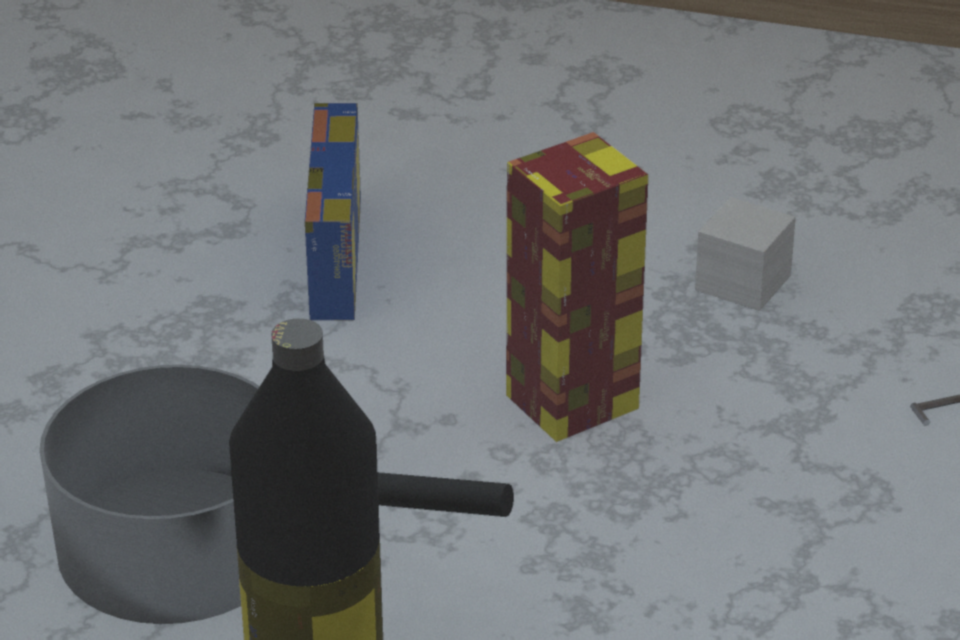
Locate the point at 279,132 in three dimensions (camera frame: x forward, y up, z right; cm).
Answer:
(228.3, 16.4, -17.6)

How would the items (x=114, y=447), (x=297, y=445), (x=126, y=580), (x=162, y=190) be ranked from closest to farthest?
(x=297, y=445) < (x=126, y=580) < (x=114, y=447) < (x=162, y=190)

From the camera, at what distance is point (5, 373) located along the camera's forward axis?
78.69 inches

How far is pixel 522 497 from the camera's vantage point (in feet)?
6.154

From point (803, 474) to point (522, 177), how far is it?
301mm

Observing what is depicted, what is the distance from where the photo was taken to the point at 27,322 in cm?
205.3

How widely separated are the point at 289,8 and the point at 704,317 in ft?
2.024

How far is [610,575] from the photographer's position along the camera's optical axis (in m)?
1.807

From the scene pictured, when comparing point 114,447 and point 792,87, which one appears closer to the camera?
point 114,447

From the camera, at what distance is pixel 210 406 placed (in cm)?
186.1

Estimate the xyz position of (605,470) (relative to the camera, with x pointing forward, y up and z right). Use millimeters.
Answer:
(1900, -110, 91)

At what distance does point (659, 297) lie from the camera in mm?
2078

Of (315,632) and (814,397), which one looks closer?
(315,632)

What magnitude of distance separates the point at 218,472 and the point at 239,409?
6.7cm

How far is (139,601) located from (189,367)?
7.12 inches

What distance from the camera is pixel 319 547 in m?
1.549

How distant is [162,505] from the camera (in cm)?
186.3

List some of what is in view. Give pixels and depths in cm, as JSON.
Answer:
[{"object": "bottle", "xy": [306, 501], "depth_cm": 152.7}, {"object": "box", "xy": [575, 284], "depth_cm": 185.2}]
